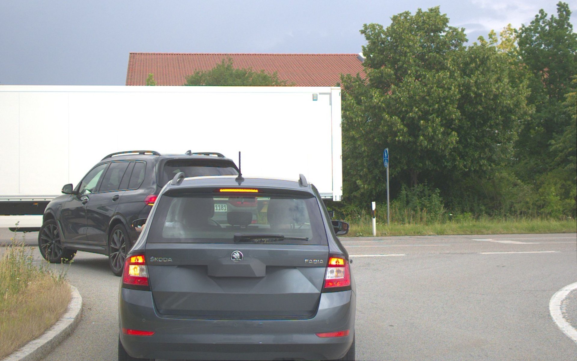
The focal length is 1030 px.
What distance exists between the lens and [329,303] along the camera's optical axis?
6.60 metres

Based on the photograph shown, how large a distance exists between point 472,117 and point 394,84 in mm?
3553

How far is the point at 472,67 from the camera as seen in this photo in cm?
3853

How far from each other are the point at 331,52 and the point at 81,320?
196ft

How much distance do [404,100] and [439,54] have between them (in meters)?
3.11

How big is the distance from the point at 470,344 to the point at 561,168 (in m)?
35.0

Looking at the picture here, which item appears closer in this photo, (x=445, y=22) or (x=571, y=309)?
(x=571, y=309)

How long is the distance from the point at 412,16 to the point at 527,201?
9014 millimetres

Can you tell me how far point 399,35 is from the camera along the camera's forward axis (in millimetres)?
39376

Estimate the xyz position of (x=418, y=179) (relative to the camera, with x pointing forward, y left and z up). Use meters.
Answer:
(40.33, -5.18, -0.11)

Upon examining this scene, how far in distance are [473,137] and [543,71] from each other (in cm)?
973

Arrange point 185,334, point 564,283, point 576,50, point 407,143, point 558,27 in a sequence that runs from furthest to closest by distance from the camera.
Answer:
point 558,27 → point 576,50 → point 407,143 → point 564,283 → point 185,334

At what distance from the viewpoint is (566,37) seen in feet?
151

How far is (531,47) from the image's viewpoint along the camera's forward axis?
4838cm

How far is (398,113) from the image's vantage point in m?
38.0

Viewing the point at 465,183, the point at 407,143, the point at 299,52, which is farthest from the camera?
the point at 299,52

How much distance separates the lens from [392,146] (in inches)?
1518

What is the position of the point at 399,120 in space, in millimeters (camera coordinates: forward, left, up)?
(37456, -4122, 2025)

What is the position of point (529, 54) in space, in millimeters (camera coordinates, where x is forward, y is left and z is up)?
(48286, -11372, 5673)

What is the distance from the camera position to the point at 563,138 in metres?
47.5

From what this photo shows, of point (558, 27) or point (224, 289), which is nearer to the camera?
point (224, 289)

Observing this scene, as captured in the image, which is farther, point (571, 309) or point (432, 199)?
point (432, 199)

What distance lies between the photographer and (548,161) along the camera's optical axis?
4613cm
